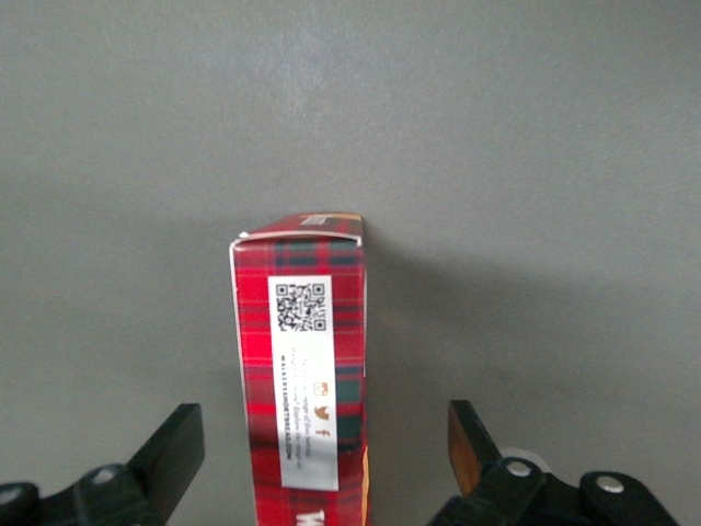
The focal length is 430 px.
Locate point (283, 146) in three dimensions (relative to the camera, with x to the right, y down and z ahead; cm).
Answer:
(-3.6, -6.3, 21.8)

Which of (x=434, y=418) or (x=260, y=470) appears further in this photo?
(x=434, y=418)

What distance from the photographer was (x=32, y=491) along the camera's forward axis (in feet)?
0.325

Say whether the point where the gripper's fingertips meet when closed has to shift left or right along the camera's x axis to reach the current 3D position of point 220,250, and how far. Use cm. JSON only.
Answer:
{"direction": "left", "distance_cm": 6.0}

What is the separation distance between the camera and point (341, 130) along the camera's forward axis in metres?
0.215

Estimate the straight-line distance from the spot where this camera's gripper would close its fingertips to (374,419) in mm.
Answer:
91

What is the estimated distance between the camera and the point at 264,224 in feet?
0.743

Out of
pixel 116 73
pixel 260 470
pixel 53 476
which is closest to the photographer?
pixel 260 470

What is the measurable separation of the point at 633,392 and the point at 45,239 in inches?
13.23

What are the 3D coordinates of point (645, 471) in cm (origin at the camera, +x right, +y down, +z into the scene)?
(16.6, 11.5, 24.0)

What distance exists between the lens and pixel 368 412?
0.243 m

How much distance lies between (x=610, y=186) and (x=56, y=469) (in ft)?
1.177

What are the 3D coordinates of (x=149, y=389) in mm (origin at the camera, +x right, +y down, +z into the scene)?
(-120, 71, 249)

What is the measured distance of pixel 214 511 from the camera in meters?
0.262

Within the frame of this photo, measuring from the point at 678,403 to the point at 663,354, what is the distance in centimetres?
3.1

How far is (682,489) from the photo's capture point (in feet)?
0.792

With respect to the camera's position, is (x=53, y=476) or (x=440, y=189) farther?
(x=53, y=476)

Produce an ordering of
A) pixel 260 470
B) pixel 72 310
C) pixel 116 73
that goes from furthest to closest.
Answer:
pixel 72 310, pixel 116 73, pixel 260 470

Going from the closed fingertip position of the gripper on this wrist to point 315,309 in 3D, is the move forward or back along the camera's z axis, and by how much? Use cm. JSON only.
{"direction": "back", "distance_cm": 3.0}

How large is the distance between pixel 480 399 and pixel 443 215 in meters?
0.106

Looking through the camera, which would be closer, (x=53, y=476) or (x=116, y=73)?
(x=116, y=73)

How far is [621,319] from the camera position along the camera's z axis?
22.5 centimetres

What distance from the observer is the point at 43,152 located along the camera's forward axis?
22.5 centimetres

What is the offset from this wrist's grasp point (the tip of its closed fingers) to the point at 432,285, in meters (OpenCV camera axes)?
(0.054, -0.043, 0.064)

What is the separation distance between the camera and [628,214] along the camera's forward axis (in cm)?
21.5

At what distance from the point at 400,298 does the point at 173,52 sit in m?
0.171

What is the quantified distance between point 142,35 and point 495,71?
176mm
